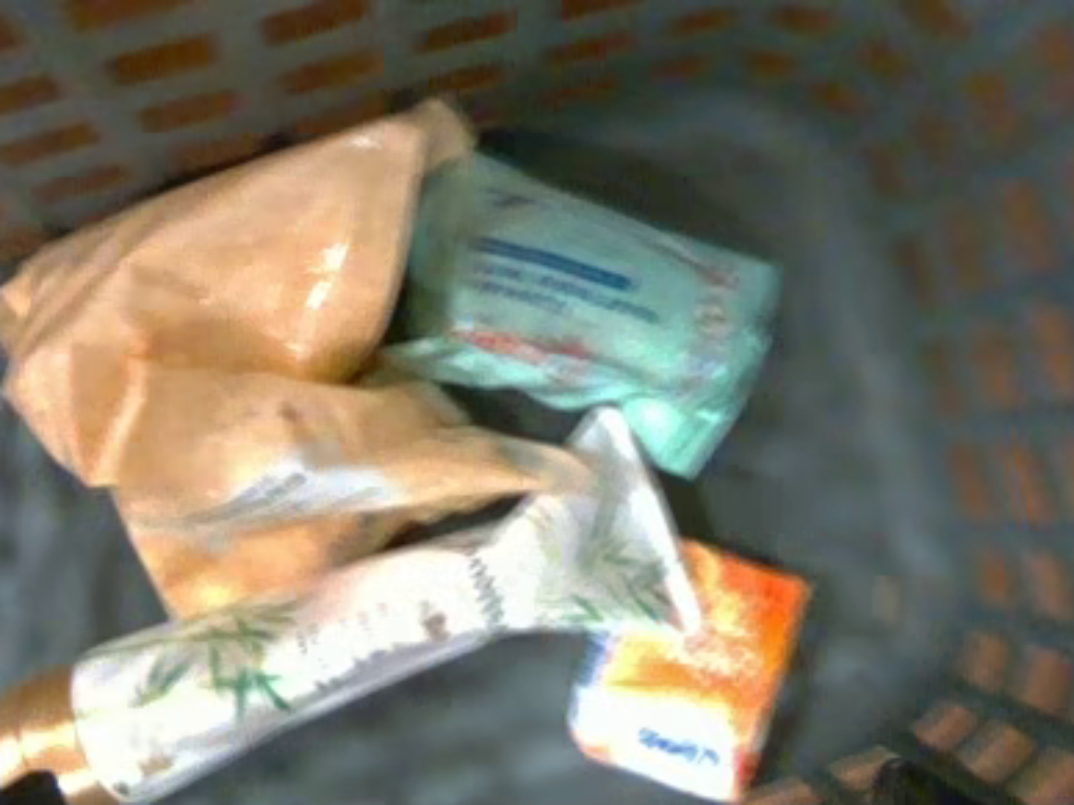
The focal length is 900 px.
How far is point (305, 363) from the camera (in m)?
0.262
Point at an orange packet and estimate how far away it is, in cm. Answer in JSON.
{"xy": [674, 695], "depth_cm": 28.6}
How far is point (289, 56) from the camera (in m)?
0.222
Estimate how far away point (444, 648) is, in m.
0.255
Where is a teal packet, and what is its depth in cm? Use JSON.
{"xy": [574, 305], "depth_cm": 27.6}
